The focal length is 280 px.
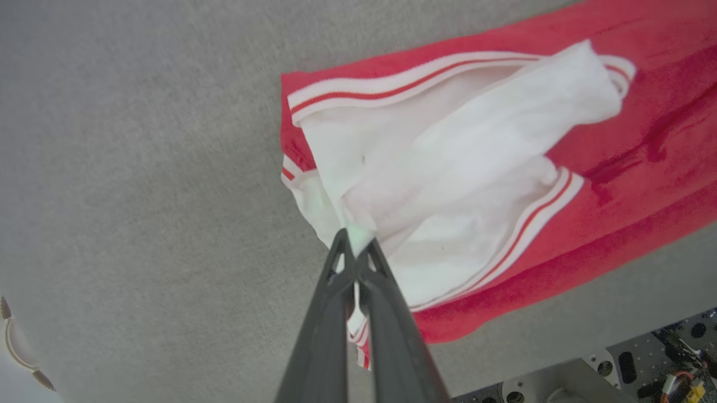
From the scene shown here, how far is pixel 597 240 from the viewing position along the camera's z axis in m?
0.178

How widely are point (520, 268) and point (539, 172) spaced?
0.065 meters

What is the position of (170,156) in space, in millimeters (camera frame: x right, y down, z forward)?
(-131, -26, 192)

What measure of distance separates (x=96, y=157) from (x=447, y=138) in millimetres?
241

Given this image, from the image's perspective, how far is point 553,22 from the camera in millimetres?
158

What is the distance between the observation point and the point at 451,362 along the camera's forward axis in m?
0.207

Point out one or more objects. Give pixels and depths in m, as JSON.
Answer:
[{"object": "white sleeve cloth", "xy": [447, 157], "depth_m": 0.154}]

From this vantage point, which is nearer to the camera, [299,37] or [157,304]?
[299,37]

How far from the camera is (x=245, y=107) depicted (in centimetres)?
18.4

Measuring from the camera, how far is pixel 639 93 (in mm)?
158

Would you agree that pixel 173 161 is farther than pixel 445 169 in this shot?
Yes

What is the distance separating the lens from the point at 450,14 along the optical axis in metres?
0.169

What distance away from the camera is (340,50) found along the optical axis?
173mm

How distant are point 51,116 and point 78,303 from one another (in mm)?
149

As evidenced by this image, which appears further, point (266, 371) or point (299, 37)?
point (266, 371)

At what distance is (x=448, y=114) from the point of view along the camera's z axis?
157mm

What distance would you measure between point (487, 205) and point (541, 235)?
0.044 metres

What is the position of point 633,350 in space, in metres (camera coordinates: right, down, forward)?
(0.479, 0.270, 0.439)
